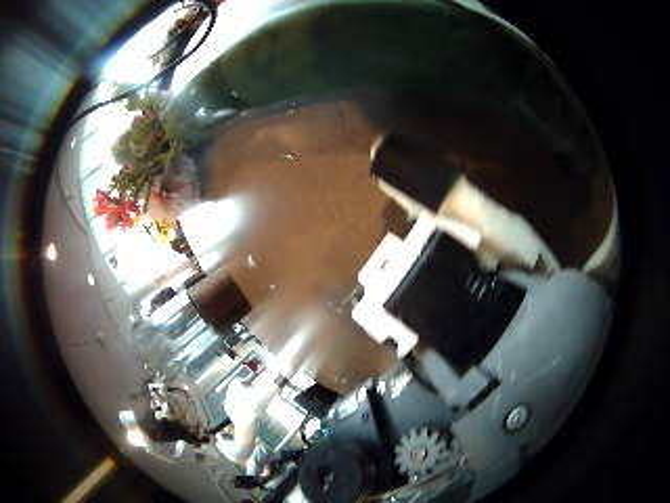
Of pixel [248, 195] and pixel [361, 145], the camera is closer to pixel [361, 145].
Of pixel [269, 227] and pixel [206, 263], the camera is closer to pixel [269, 227].
Of pixel [262, 235] and pixel [264, 378], the camera is closer to pixel [262, 235].
The real-world distance between pixel [269, 227] and pixel [361, 145] is approximately 9.5 cm.
The camera sees pixel [331, 156] at a depth of 7.0 cm.
Measured in 3D, the distance from pixel [248, 195] to pixel [264, 378] is 60.8 cm.
Measured in 3D, the distance from pixel [331, 156] to pixel [262, 235] is 9.7 cm.
